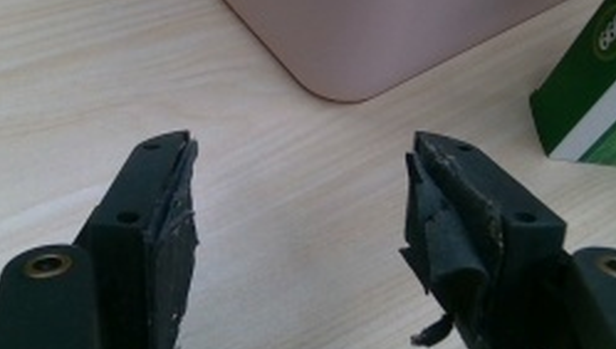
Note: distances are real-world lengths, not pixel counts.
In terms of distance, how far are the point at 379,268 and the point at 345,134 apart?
50mm

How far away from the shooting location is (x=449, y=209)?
0.095m

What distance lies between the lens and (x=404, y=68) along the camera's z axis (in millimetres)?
197

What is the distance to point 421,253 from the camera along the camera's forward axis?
9.5 cm

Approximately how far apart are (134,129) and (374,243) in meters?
0.087

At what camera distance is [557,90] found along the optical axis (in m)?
0.193

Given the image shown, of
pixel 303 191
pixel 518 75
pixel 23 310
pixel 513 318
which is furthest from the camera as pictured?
pixel 518 75

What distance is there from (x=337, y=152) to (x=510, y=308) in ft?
0.358

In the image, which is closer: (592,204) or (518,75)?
(592,204)

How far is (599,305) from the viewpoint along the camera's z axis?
6.6 cm

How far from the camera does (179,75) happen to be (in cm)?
19.3

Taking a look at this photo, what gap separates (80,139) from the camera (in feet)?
0.565

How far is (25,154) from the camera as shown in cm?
16.6

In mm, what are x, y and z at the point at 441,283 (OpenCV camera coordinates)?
(20, 17, 85)

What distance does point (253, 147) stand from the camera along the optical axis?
7.12 inches

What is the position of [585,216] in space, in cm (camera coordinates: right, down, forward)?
(9.0, 1.4, 18.6)

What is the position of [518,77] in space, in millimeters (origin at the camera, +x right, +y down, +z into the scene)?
(82, -38, 217)

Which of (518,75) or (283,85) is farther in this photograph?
(518,75)

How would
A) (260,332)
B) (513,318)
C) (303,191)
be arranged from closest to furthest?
(513,318)
(260,332)
(303,191)

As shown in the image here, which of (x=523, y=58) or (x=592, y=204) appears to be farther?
(x=523, y=58)

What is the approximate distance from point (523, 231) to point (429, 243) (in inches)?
0.69

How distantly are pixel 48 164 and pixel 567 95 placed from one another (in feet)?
0.568

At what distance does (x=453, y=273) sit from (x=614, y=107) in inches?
4.73
